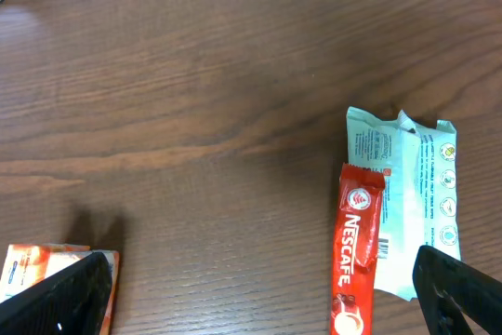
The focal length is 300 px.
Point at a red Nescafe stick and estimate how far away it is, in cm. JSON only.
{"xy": [356, 251], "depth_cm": 19.8}
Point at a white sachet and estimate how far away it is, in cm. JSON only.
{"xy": [416, 196], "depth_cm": 20.5}
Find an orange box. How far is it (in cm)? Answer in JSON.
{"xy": [28, 267], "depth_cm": 19.8}
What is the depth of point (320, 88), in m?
0.26
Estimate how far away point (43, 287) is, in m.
0.07
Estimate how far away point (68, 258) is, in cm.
19.8
